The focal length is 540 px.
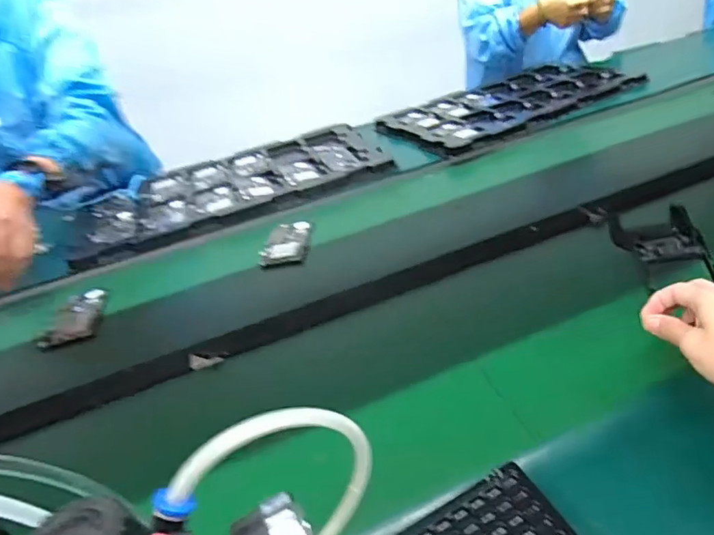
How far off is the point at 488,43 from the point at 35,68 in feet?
3.294

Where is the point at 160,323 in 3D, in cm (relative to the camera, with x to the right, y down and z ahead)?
(-26.5, 8.0, 82.2)

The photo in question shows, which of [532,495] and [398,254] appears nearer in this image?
[532,495]

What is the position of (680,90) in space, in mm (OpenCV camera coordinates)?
(699, -386, 1077)

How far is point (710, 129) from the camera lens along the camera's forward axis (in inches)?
44.96

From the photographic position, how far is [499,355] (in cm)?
56.0

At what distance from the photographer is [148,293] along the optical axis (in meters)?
0.848

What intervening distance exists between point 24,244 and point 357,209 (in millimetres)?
493

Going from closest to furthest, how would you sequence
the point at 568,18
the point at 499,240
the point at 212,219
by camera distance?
the point at 499,240 → the point at 212,219 → the point at 568,18

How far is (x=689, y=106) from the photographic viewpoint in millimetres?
1015

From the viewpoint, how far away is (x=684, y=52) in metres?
1.377

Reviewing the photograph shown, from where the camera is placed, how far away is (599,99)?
1.103 meters

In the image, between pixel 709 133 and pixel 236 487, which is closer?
pixel 236 487

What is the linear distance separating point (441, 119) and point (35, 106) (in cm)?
79.4

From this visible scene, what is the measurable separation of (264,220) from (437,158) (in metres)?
0.350

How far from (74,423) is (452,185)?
688 millimetres

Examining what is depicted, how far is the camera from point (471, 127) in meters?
1.090

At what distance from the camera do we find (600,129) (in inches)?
40.89

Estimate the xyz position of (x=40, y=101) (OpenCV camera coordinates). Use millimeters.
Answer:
(-592, -319, 1198)

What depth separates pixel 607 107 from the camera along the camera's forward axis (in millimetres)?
1096

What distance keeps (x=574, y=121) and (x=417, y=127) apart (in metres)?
0.333

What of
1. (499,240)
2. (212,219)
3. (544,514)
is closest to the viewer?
(544,514)
